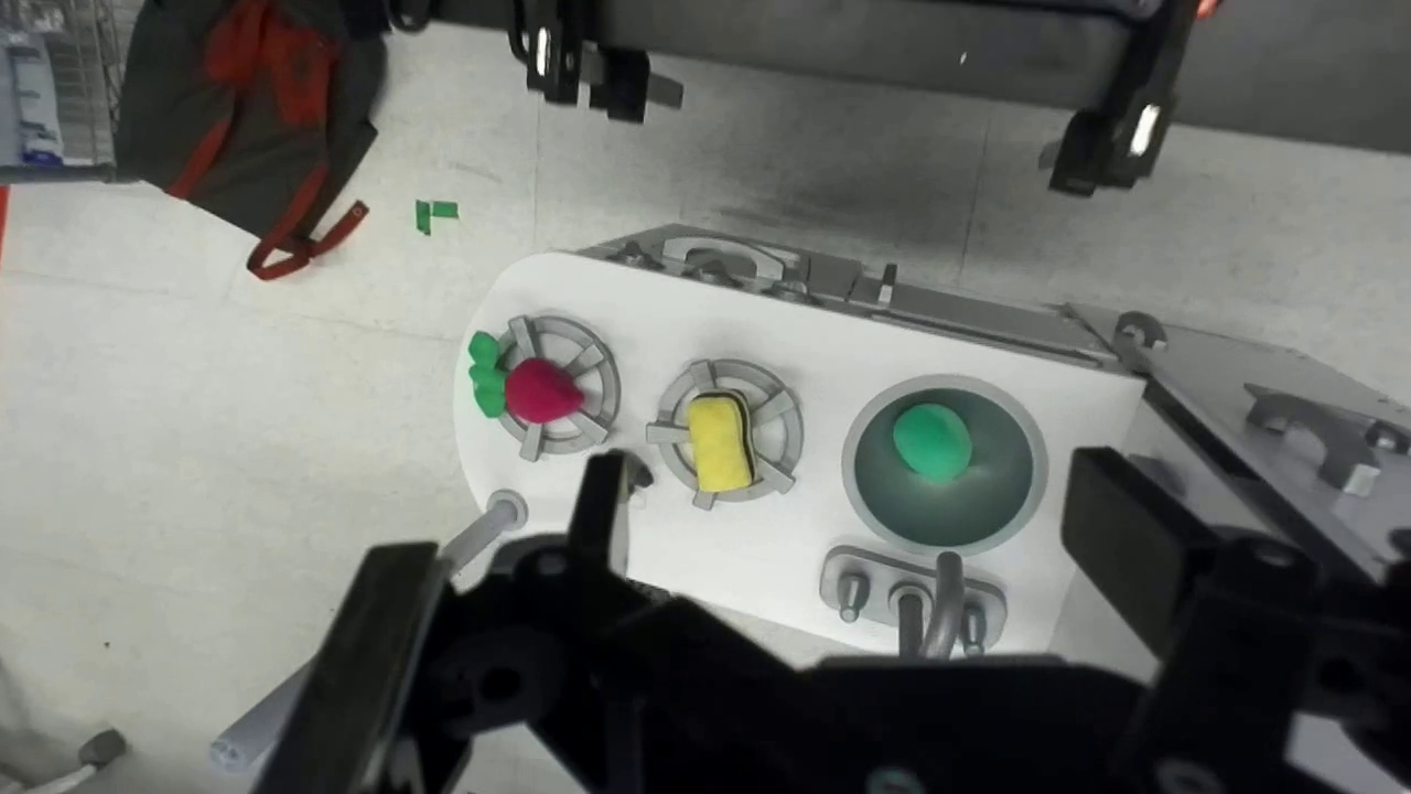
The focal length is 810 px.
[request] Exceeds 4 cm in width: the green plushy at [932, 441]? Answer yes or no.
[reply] yes
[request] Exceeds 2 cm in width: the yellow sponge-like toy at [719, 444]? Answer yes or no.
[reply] yes
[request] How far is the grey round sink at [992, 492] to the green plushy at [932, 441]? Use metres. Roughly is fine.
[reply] 0.06 m
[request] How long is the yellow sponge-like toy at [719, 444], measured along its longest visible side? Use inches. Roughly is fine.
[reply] 3 in
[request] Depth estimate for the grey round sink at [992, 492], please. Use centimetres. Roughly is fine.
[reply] 67 cm
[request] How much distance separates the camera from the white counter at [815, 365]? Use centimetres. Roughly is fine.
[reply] 68 cm
